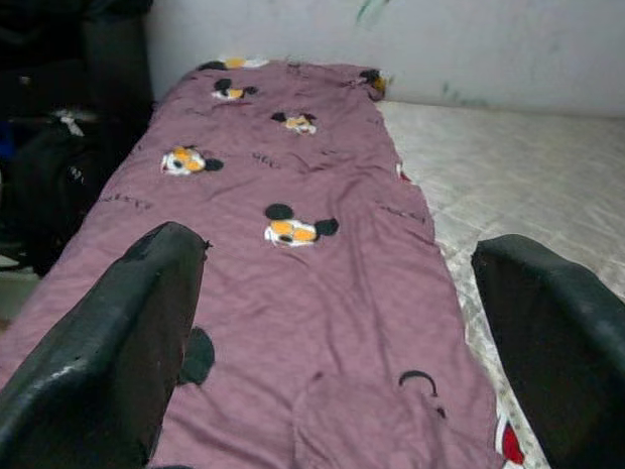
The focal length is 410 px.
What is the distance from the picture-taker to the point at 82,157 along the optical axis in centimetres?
104.5

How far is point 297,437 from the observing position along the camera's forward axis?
1.218ft

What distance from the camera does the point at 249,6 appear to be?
1.203 metres

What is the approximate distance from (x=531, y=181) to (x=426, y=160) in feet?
0.809

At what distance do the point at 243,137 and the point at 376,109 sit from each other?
44.4 cm

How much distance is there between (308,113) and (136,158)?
46.6 cm

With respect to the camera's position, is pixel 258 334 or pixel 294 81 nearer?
pixel 258 334

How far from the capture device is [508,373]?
0.293 feet

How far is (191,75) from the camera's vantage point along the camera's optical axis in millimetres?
1230

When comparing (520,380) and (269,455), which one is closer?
(520,380)

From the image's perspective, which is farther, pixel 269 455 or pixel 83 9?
pixel 83 9

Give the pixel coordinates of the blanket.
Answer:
[288,294]

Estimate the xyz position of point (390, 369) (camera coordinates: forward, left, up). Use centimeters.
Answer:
(49.7, -9.4, -16.3)

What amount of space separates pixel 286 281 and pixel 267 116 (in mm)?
598

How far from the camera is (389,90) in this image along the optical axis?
134.7 centimetres

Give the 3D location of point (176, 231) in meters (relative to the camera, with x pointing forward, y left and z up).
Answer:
(0.088, 0.029, 0.001)

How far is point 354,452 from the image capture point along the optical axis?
36.0 cm

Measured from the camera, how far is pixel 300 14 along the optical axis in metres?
1.218
